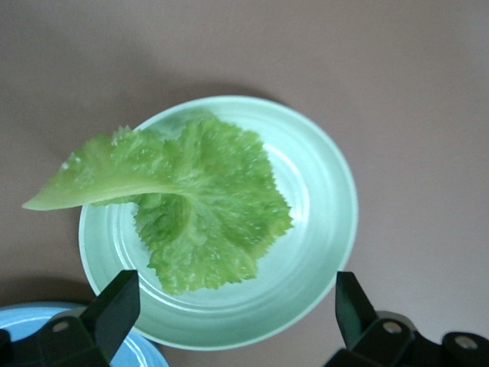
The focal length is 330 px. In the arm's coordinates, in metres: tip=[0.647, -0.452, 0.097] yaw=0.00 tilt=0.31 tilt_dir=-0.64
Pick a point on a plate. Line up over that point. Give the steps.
Plate: at (233, 315)
Where the gripper would land: (215, 222)
Offset right in the picture ≈ 0.011 m
Offset up in the picture ≈ -0.090 m
Picture right, in the arm's axes = (cos(yaw), sin(yaw)) = (cos(0.00), sin(0.00)) = (1.000, 0.000)
Picture up, in the arm's axes = (-sin(yaw), cos(yaw)) = (0.000, 1.000)
Move = offset right × picture right + offset up × picture up = 0.011 × (1.000, 0.000) + (-0.090) × (0.000, 1.000) = (0.011, -0.090) m
New position = tip + move = (0.647, -0.452) + (0.011, -0.090) = (0.658, -0.542) m
Length of the move = √(0.011² + (-0.090)²) = 0.091 m
Lined up before the move (within 0.02 m)? 0.091 ≥ 0.02, so no
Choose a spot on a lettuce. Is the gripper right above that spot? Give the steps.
Lettuce: at (213, 212)
Where the gripper would land: (215, 222)
Offset right in the picture ≈ -0.001 m
Offset up in the picture ≈ 0.008 m
Picture right, in the arm's axes = (cos(yaw), sin(yaw)) = (cos(0.00), sin(0.00)) = (1.000, 0.000)
Picture up, in the arm's axes = (-sin(yaw), cos(yaw)) = (0.000, 1.000)
Move = offset right × picture right + offset up × picture up = -0.001 × (1.000, 0.000) + 0.008 × (0.000, 1.000) = (-0.001, 0.008) m
New position = tip + move = (0.647, -0.452) + (-0.001, 0.008) = (0.646, -0.444) m
Length of the move = √((-0.001)² + 0.008²) = 0.008 m
Lined up (within 0.02 m)? 0.008 < 0.02, so yes
